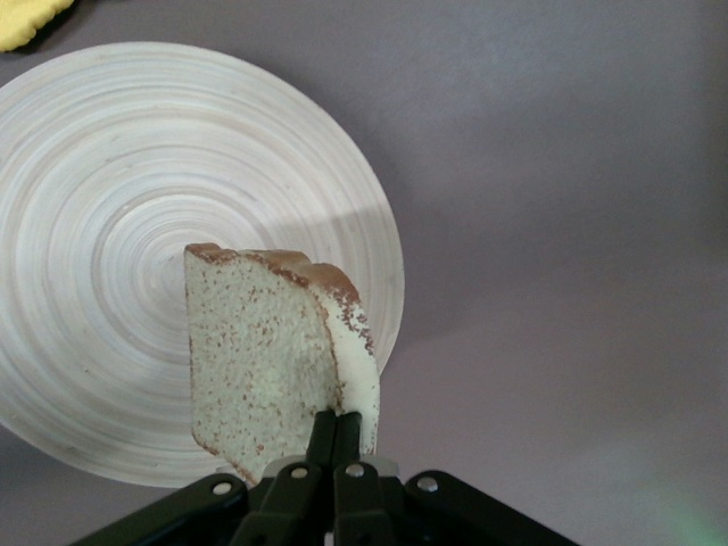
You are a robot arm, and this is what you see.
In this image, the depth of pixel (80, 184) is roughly 27.9 cm.
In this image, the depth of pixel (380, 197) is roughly 29.0 cm.
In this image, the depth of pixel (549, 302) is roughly 36.8 cm.
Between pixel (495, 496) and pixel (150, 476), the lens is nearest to pixel (150, 476).
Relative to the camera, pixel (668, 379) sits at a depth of 40.3 cm.
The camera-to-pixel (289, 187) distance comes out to 29.6 cm.
